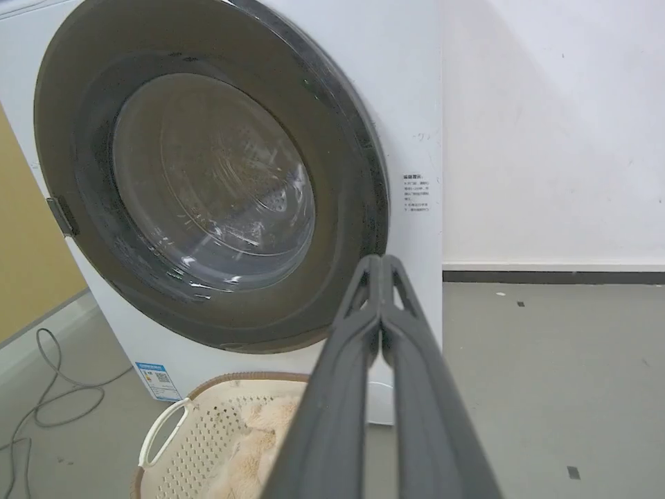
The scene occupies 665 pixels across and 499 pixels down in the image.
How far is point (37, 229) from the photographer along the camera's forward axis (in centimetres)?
108.0

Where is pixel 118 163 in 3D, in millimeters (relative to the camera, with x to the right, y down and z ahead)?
(-306, -124, 518)

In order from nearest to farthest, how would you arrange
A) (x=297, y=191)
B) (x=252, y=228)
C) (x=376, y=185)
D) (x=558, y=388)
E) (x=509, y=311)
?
(x=376, y=185) < (x=297, y=191) < (x=252, y=228) < (x=558, y=388) < (x=509, y=311)

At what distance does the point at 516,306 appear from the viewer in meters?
0.88

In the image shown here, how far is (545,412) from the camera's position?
60.4 centimetres

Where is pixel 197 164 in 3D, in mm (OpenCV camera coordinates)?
(-200, -127, 533)

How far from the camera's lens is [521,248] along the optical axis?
0.91 m

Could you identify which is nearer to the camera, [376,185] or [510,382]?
[376,185]

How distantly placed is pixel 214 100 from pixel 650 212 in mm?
1023

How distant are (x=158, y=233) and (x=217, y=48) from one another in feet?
1.04

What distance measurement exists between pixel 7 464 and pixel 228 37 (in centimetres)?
94.9

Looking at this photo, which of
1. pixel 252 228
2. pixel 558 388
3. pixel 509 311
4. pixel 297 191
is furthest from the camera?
pixel 509 311

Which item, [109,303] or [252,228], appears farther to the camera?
[109,303]

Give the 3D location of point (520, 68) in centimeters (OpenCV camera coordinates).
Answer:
(42.7, -41.3, 71.8)

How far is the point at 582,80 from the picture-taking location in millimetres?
689

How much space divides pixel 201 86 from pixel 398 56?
25.3cm

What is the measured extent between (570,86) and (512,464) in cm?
79.5

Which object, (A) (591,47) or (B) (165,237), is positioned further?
(A) (591,47)

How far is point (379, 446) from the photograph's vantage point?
60.5cm

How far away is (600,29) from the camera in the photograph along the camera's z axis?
2.091 ft

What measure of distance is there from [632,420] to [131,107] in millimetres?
964

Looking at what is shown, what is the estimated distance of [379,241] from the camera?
0.40m

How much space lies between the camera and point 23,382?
0.97 m
